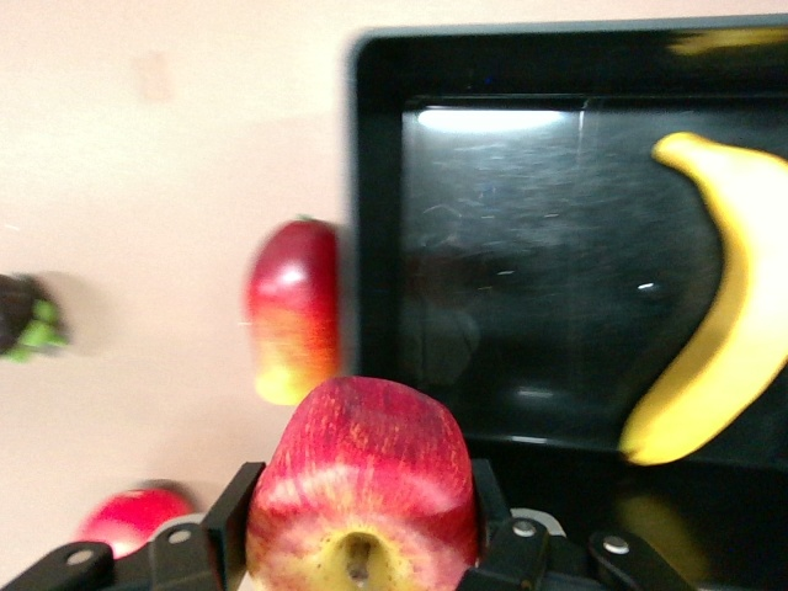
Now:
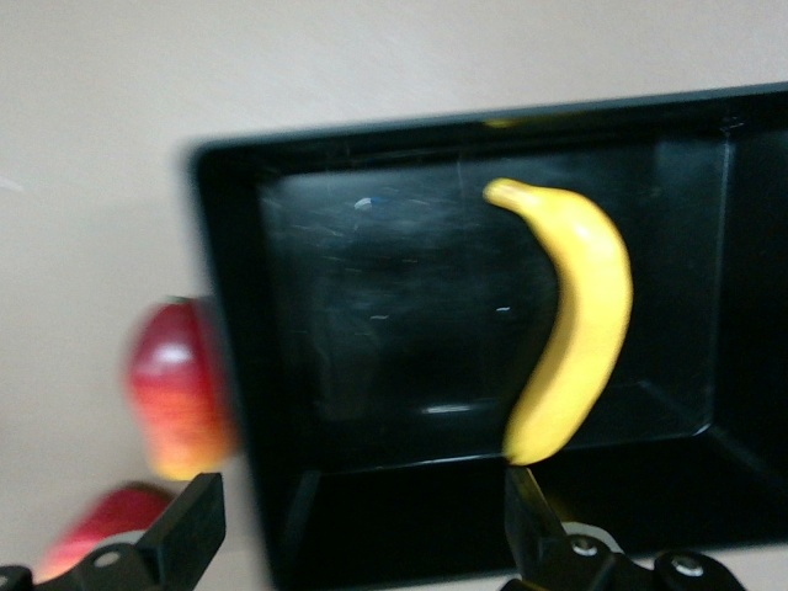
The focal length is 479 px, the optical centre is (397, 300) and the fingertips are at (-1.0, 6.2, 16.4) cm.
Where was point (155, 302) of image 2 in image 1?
[285, 220]
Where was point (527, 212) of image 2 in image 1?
[703, 173]
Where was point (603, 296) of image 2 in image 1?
[787, 282]
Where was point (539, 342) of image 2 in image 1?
[686, 329]
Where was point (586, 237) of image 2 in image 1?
[777, 207]
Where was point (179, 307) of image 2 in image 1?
[307, 226]
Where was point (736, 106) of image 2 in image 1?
out of view
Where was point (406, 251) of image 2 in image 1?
[549, 205]
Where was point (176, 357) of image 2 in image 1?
[296, 276]
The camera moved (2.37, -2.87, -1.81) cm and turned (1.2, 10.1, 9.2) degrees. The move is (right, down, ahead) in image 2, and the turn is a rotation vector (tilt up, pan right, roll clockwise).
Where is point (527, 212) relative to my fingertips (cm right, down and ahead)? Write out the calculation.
Match in image 1: (703, 173)
Lens distortion: small
Without the rotation = (703, 173) rotated by (-1.2, -10.1, -9.2) degrees = (574, 157)
Parallax in y = 157 - 212 = -55 px
Pixels from centre = 157 - 300 = -143 px
Depth = (focal length * move down - pixels from centre * move ahead) / parallax = (479 * (-2.87) - (-143) * (-1.81)) / (-55) = (-1374.73 - 258.83) / (-55) = -1633.56 / (-55) = 29.7 cm
Right of the camera = (x - centre x) * depth / focal length = (527 - 397) * 29.7 / 479 = 8.1 cm
Down from the camera = (y - centre y) * depth / focal length = (212 - 300) * 29.7 / 479 = -5.5 cm
Offset = (right, down, depth) - fingertips = (8.1, -5.5, 29.7) - (-1.0, 6.2, 16.4) = (9.1, -11.7, 13.3) cm
Between the fingers? no
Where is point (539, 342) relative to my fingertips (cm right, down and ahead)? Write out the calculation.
Match in image 1: (686, 329)
Lens distortion: small
Without the rotation = (686, 329) rotated by (-1.2, -10.1, -9.2) degrees = (583, 300)
Parallax in x = 583 - 539 = 44 px
Pixels from centre = 583 - 397 = 186 px
Depth = (focal length * move right - pixels from centre * move ahead) / parallax = (479 * 2.37 - 186 * (-1.81)) / 44 = (1135.23 - (-336.66)) / 44 = 1471.89 / 44 = 33.5 cm
Right of the camera = (x - centre x) * depth / focal length = (539 - 397) * 33.5 / 479 = 9.9 cm
Down from the camera = (y - centre y) * depth / focal length = (342 - 300) * 33.5 / 479 = 2.9 cm
Offset = (right, down, depth) - fingertips = (9.9, 2.9, 33.5) - (-1.0, 6.2, 16.4) = (10.9, -3.3, 17.1) cm
Between the fingers? no
